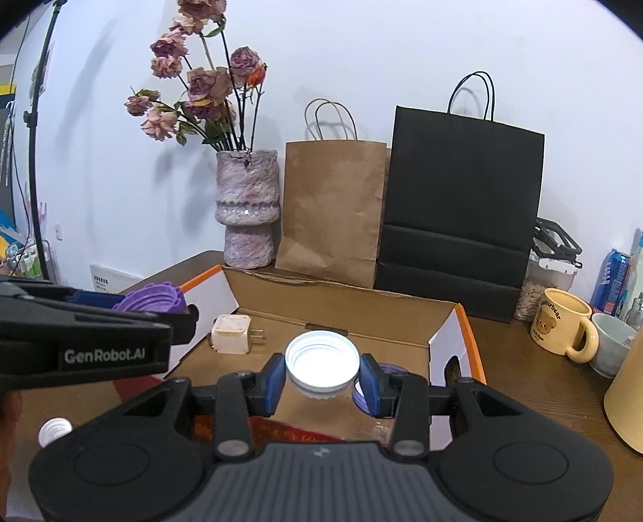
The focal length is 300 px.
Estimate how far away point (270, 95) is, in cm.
55.0
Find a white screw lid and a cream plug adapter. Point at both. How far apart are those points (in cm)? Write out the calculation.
White screw lid: pixel (321, 361), depth ≈ 14.8 cm
Cream plug adapter: pixel (231, 333), depth ≈ 32.9 cm
Difference in the image plane ≈ 10.5 cm
Depth difference = 32.9 - 14.8 = 18.1 cm
Straight-line distance = sqrt(difference in the image plane^2 + depth difference^2) = sqrt(10.5^2 + 18.1^2) = 20.9 cm
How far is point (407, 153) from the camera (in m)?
0.42
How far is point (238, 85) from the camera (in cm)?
39.2
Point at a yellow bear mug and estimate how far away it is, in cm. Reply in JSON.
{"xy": [563, 327], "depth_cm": 34.2}
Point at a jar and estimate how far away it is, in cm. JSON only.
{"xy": [544, 285], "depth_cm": 41.3}
